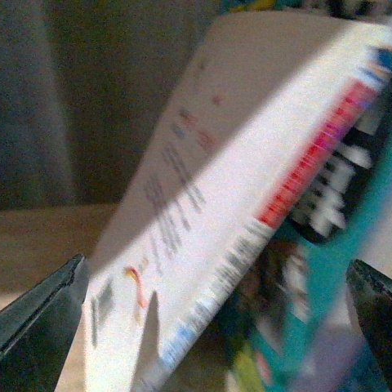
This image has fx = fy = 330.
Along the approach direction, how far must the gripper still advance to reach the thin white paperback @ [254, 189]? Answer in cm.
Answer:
1.4 centimeters.
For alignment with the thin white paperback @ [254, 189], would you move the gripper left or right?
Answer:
Right.
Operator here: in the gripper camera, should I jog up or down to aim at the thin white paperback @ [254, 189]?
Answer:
Up.
